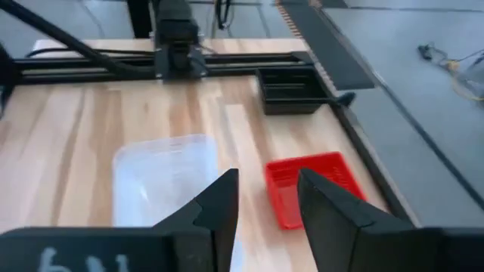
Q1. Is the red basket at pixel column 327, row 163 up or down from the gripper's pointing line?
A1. down

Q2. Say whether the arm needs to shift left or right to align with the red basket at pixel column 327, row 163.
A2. right

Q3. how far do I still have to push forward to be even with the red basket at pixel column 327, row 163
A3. around 31.7 cm

